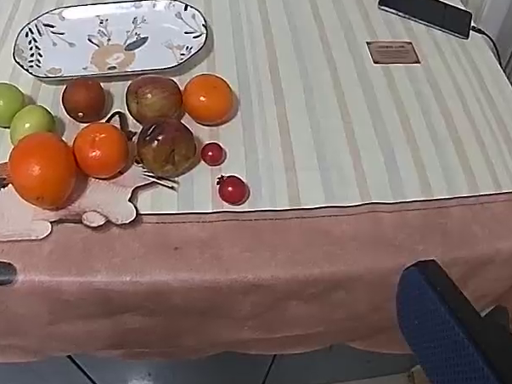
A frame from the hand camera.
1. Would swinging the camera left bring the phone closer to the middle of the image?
no
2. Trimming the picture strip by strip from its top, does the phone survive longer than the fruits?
no
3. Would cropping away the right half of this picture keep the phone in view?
no
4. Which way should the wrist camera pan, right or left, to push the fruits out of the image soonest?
right
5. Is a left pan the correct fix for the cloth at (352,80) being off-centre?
no
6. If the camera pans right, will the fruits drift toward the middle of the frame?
no
